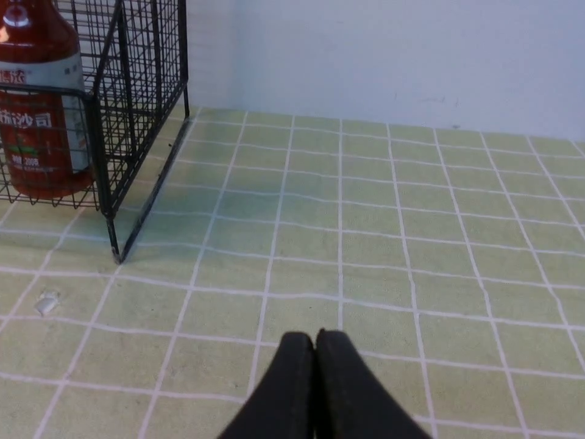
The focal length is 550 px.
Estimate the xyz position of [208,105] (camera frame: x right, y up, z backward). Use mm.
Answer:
(-88, 119, -583)

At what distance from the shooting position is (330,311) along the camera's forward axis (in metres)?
0.352

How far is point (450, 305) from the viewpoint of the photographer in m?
0.362

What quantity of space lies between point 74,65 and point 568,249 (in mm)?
364

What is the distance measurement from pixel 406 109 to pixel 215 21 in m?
0.208

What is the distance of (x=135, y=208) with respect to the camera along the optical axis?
426mm

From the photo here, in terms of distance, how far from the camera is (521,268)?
1.302 feet

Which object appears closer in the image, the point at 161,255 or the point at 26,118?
the point at 26,118

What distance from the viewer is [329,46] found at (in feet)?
1.760

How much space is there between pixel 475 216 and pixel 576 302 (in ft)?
0.345

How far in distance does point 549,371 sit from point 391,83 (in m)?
0.326

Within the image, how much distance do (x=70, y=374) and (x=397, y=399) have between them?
0.588ft

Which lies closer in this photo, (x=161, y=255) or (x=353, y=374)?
(x=353, y=374)

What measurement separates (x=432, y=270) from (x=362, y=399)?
0.319 metres

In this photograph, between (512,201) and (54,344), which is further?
(512,201)

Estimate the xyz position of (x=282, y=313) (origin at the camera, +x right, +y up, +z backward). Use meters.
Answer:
(-0.006, -0.060, -0.348)

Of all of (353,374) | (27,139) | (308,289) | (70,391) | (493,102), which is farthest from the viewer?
(493,102)

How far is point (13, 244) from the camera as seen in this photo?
1.266ft

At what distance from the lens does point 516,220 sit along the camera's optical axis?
1.466ft

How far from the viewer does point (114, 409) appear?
286mm

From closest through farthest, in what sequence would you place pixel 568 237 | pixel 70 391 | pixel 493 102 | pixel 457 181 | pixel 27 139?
pixel 70 391 < pixel 27 139 < pixel 568 237 < pixel 457 181 < pixel 493 102

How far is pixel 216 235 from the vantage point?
1.339ft

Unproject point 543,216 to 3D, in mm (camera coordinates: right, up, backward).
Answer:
(205, 3, -453)
